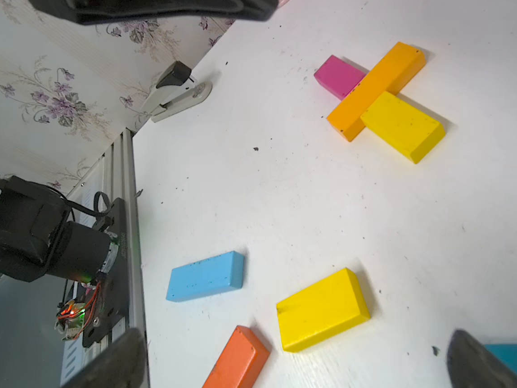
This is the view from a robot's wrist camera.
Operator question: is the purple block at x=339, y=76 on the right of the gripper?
Yes.
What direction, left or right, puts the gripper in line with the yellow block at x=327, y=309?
Right.
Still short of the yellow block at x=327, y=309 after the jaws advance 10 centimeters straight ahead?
No.
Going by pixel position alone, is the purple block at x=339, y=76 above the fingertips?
Yes.
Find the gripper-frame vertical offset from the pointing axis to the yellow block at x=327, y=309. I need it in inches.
2.9 inches down.
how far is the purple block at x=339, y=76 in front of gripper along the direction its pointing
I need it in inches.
Around 9.5 inches.
